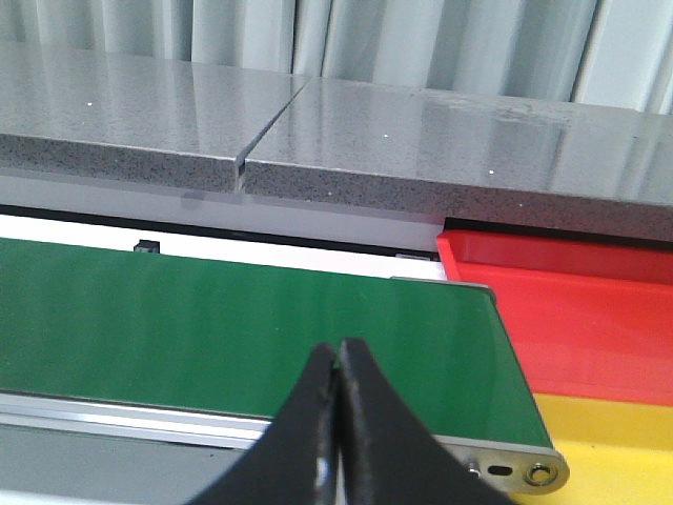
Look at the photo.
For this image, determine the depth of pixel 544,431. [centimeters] The depth is 25.8 cm.
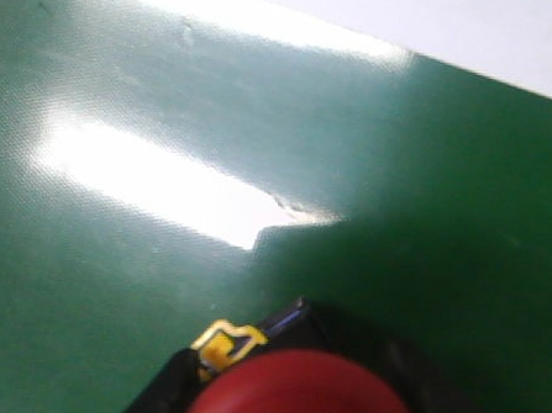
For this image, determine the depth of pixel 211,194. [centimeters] The depth is 17.0 cm.
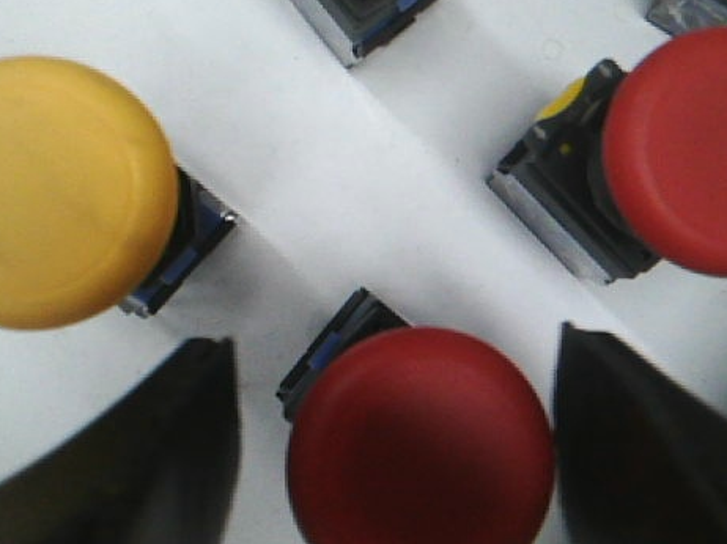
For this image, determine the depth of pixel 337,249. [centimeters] The depth is 18.5 cm.
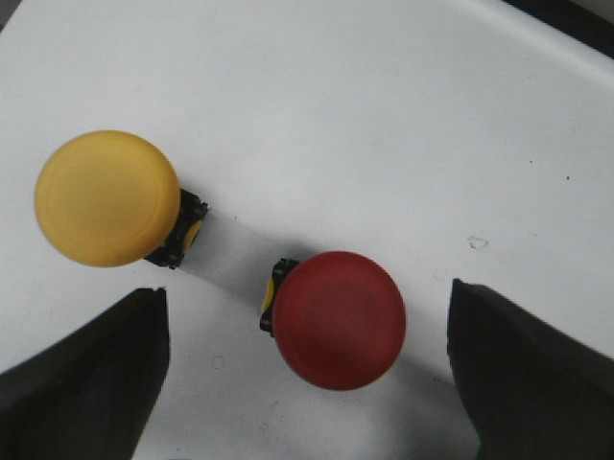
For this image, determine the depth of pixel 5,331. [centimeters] The depth is 19.2 cm.
